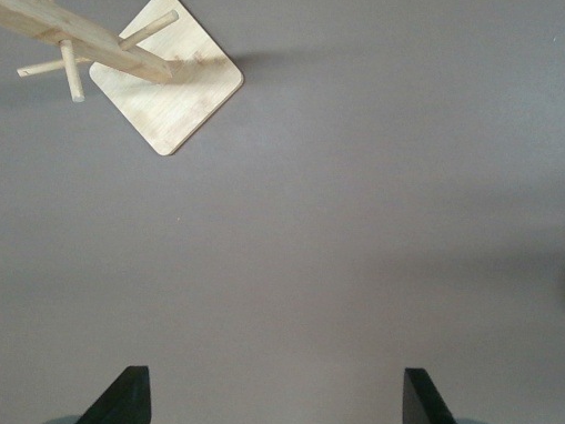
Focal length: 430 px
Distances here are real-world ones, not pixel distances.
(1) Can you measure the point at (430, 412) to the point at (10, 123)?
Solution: My estimate is 71.4 cm.
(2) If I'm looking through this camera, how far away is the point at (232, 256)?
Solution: Somewhere near 62.1 cm.
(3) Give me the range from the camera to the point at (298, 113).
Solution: Depth: 58.1 cm.
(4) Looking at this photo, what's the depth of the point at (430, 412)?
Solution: Close to 11.7 cm.
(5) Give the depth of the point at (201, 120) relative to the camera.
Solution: Roughly 59.7 cm from the viewpoint.
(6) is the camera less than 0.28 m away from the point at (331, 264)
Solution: no
